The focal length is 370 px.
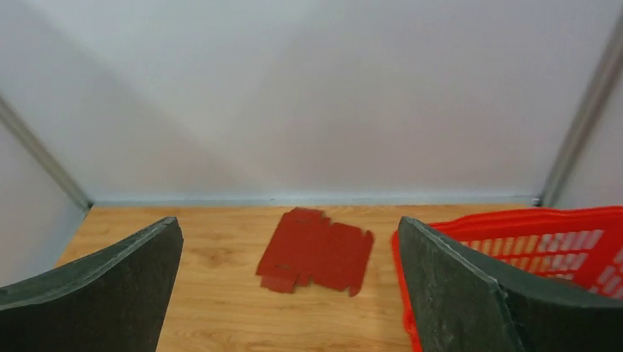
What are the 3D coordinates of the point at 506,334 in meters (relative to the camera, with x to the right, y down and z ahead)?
(0.040, 0.032, 0.076)

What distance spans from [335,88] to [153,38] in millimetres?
347

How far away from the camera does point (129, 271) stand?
0.100m

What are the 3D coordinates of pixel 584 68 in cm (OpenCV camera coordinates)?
(44.1, -17.5, 62.1)

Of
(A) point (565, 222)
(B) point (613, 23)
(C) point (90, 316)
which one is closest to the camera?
(C) point (90, 316)

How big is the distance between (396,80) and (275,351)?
536mm

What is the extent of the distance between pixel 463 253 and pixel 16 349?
0.103m

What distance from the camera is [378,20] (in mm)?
597

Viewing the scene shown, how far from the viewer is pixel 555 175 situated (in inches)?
30.61

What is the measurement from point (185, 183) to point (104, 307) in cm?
89.6

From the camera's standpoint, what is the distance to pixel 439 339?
110 millimetres

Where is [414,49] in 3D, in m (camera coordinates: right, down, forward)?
(0.169, -0.211, 0.626)

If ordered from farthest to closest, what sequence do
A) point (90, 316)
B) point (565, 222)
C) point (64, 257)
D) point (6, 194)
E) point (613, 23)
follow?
1. point (64, 257)
2. point (6, 194)
3. point (613, 23)
4. point (565, 222)
5. point (90, 316)

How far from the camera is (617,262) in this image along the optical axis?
52.5 cm

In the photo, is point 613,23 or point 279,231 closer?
point 613,23

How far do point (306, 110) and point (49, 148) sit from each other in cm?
68.4

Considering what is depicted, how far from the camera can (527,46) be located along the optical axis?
60.4cm

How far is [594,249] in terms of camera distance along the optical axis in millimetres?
541

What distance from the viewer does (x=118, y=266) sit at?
9.4 centimetres

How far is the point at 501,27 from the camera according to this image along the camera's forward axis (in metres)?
0.588

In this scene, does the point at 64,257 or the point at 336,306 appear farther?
the point at 64,257

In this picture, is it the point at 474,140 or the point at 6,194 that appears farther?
the point at 6,194

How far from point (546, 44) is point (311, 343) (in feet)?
2.072
